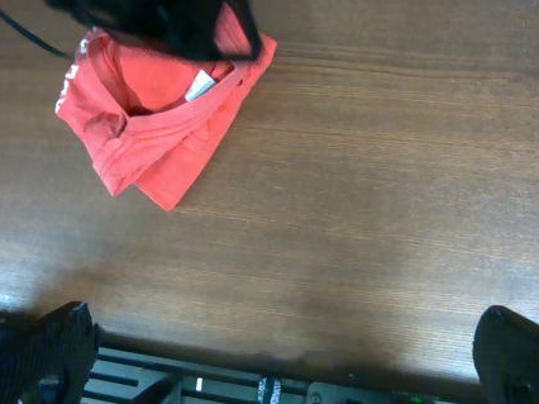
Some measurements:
how far from the orange cloth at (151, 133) are the gripper tips right now
The gap is 36.3 cm.

